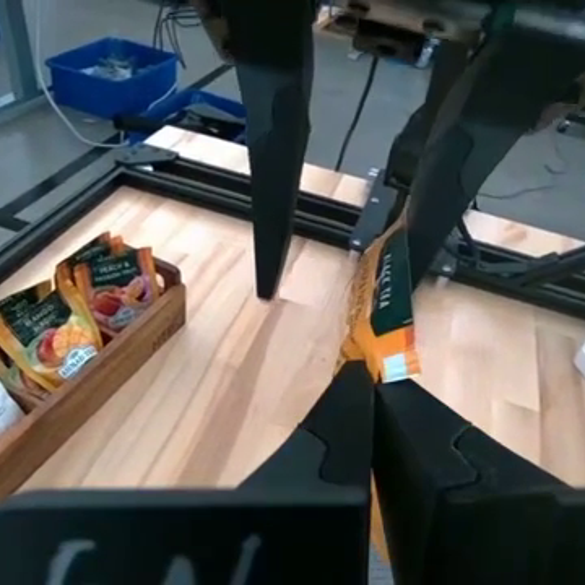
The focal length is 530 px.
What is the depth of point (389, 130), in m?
3.097
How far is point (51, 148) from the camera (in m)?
2.407
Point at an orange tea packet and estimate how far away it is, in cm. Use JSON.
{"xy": [49, 340], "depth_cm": 38.7}
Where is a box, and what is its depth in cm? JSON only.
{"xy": [103, 96], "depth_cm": 259.6}
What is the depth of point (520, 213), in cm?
257.7
